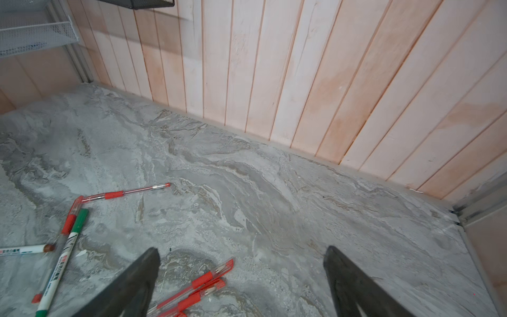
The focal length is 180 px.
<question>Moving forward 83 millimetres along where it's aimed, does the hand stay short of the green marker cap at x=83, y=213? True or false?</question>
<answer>true</answer>
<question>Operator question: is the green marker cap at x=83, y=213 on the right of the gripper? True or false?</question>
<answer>false</answer>
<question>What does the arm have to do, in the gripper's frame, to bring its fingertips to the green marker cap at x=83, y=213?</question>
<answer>left: 267 millimetres, down: 131 millimetres, forward: 171 millimetres</answer>
